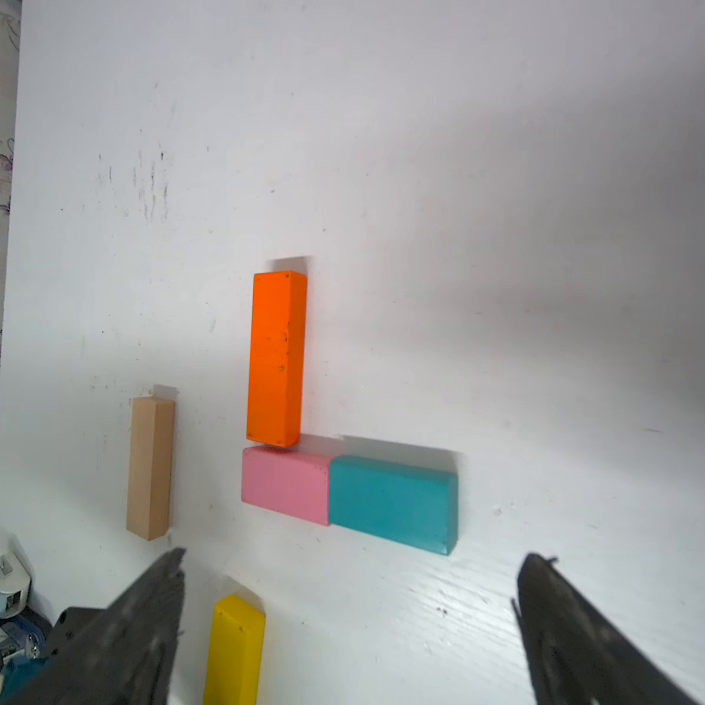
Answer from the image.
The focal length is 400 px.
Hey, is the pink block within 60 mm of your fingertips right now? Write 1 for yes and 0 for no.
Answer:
0
